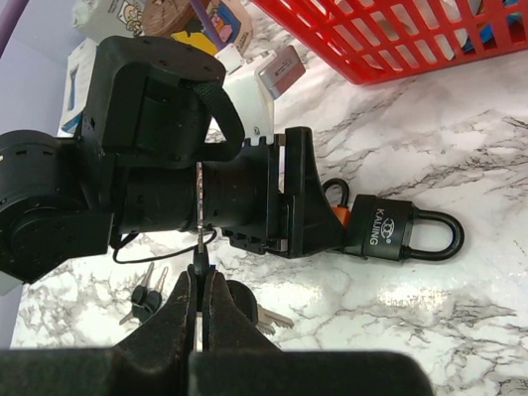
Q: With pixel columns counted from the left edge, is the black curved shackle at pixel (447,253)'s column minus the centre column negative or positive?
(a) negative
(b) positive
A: (b) positive
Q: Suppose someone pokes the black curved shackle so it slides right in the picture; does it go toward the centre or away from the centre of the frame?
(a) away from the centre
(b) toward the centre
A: (a) away from the centre
